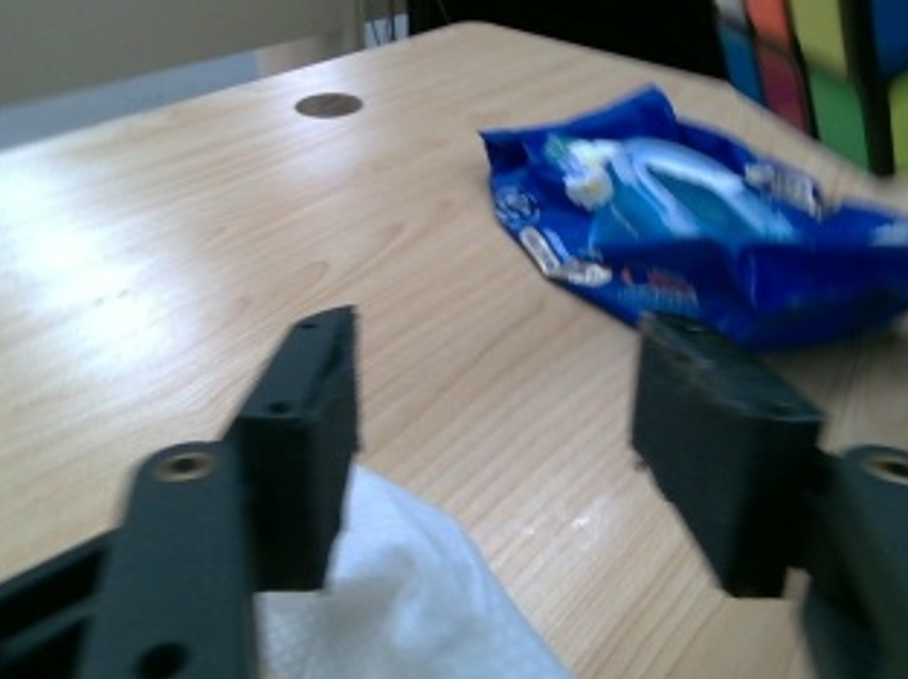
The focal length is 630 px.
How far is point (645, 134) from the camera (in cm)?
34.6
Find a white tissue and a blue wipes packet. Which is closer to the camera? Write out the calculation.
White tissue: at (416, 631), depth: about 13.1 cm
Blue wipes packet: at (662, 221), depth: about 27.6 cm
Depths: 13.1 < 27.6
Closer: white tissue
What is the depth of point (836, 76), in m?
0.125
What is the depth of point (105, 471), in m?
0.208
